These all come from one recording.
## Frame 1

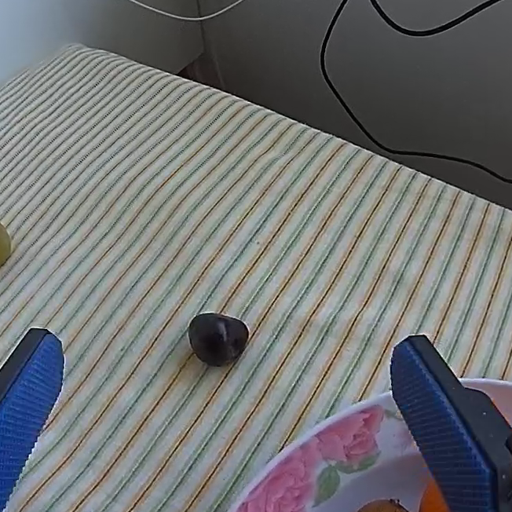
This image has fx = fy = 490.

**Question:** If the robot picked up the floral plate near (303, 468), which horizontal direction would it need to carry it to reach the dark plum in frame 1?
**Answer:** left

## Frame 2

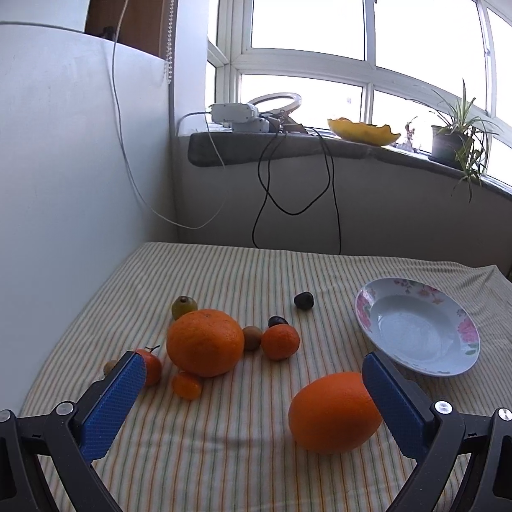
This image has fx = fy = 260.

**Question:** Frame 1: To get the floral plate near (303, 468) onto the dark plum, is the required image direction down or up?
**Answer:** up

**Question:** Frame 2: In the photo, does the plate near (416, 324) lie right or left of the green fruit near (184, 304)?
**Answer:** right

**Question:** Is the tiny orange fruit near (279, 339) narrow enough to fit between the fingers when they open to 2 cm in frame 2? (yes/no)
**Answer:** No

